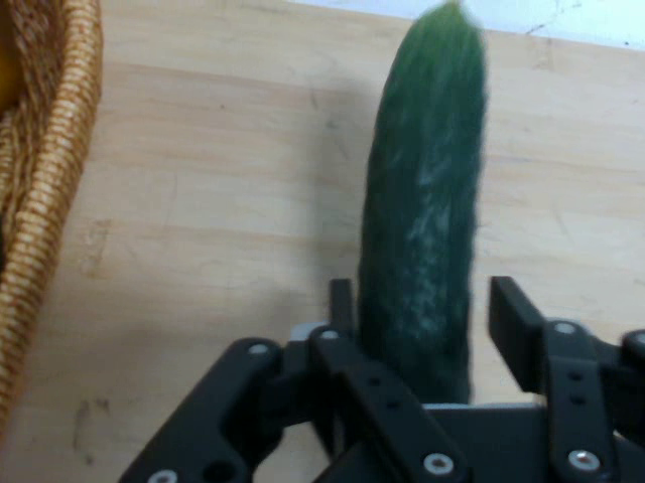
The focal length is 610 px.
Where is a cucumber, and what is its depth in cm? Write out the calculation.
Pixel: (423, 181)
Edge pixels: (366, 196), (475, 203)
Apparent size = √((475 - 366)² + (203 - 196)²) = 109 px
Physical size ≈ 3.1 cm
Depth = focal length × physical size / apparent size = 610 × 3.1 / 109 = 17.3 cm
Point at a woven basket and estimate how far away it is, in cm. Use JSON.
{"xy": [60, 181], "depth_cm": 16.8}
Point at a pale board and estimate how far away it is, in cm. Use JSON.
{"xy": [223, 201], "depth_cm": 24.7}
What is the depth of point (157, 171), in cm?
24.7
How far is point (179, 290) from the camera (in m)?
0.231
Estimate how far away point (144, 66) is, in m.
0.263
